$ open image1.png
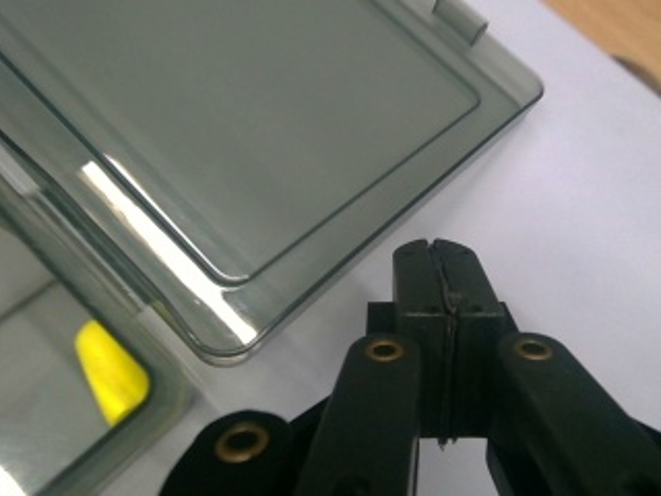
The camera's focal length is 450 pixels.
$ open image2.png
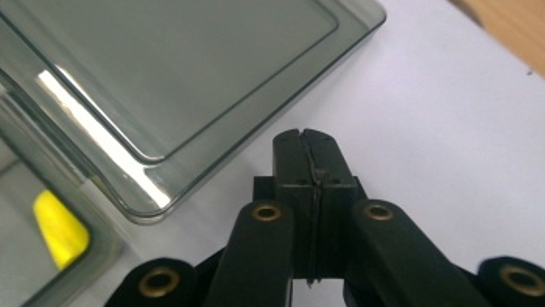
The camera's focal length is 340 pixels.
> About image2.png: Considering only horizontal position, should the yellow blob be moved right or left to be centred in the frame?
right
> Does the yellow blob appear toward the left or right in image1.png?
left
